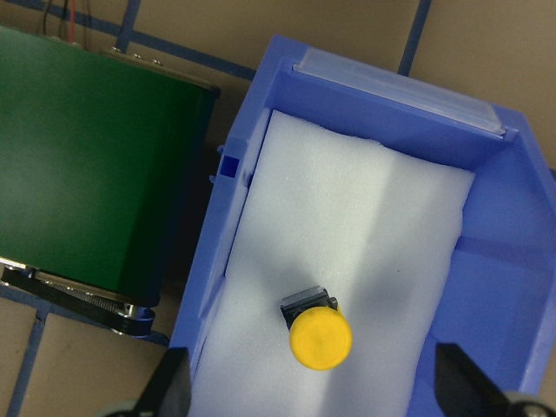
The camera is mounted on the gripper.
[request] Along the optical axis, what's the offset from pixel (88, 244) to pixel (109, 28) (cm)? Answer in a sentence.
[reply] The distance from the camera to pixel (109, 28) minus the distance to pixel (88, 244) comes out to 6.8 centimeters.
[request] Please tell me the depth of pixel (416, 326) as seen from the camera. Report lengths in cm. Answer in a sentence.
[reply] In this image, the depth of pixel (416, 326) is roughly 32.0 centimeters.
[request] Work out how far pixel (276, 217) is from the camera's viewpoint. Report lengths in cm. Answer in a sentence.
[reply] Along the camera's viewing axis, pixel (276, 217) is 31.0 centimeters out.
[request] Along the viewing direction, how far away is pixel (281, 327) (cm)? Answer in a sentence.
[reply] The distance between the lens and pixel (281, 327) is 31.0 centimeters.
